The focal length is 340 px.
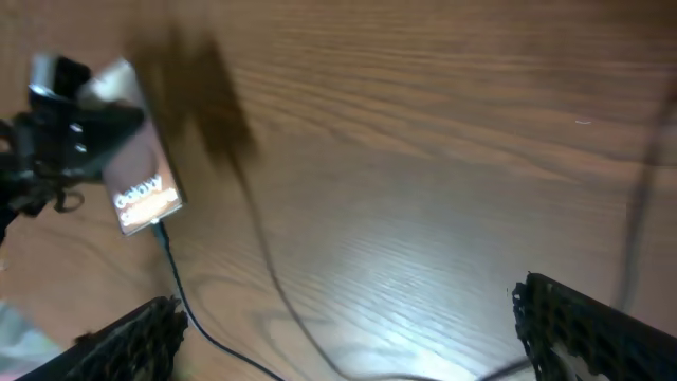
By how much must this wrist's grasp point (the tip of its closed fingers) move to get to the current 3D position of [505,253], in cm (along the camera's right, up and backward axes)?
(13.6, -1.7, -17.8)

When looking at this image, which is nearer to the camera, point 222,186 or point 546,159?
point 546,159

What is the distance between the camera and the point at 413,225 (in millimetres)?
307

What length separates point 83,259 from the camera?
56.7cm

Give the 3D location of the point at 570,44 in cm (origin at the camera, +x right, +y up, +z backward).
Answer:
(17.3, 10.6, -25.0)

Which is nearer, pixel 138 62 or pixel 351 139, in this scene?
pixel 351 139

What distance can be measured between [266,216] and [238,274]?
0.082m

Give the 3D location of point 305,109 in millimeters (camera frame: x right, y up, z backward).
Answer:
(-31, 82, -358)

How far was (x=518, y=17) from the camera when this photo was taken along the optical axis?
10.43 inches

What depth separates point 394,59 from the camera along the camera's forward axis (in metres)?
0.312

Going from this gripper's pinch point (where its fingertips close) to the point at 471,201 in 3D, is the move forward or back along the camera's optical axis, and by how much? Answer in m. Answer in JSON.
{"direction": "forward", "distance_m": 0.189}

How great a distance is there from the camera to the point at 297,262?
0.366 meters

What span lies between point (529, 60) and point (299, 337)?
33.5 cm

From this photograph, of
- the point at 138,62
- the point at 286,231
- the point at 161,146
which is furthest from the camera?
the point at 138,62

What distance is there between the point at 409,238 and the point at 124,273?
44.4 centimetres

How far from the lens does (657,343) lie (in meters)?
0.061

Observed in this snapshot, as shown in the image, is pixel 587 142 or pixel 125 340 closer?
pixel 125 340

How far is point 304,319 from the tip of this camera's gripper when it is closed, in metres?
0.290

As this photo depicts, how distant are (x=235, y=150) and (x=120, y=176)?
0.397ft

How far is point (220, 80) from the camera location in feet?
1.354

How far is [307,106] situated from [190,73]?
7.28 inches

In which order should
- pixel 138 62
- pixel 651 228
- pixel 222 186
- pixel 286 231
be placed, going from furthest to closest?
1. pixel 138 62
2. pixel 222 186
3. pixel 286 231
4. pixel 651 228

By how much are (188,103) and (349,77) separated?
22.8cm

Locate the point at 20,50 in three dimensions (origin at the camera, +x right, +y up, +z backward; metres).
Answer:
(-0.600, 0.264, -0.650)

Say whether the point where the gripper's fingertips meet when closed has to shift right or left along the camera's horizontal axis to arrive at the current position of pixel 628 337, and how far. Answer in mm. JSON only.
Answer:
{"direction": "right", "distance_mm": 54}

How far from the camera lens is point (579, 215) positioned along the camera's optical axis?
24.9 cm

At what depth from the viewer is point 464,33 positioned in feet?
0.929
